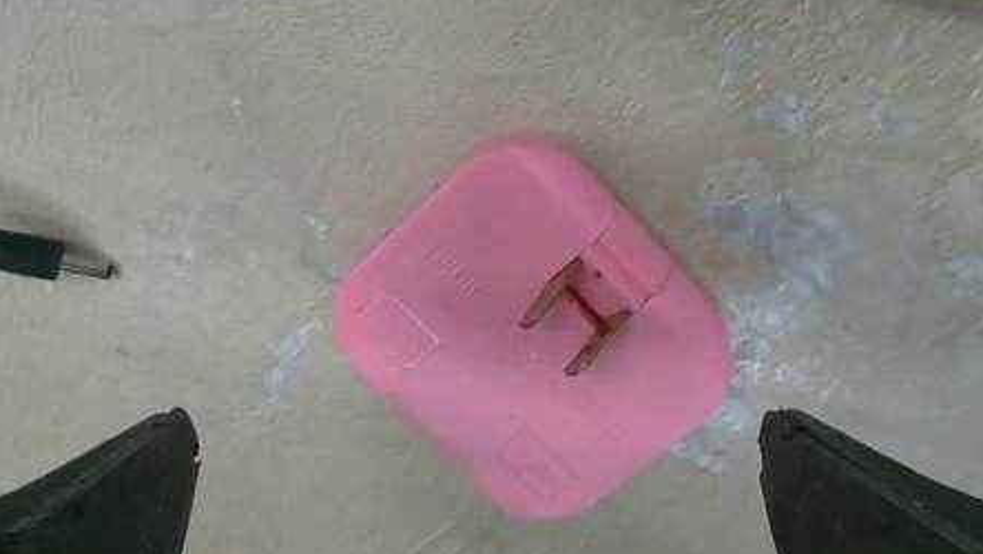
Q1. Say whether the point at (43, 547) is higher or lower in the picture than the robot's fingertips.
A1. lower

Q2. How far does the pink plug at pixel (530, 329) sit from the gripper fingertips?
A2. ~32 mm

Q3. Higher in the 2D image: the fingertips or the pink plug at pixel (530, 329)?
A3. the pink plug at pixel (530, 329)

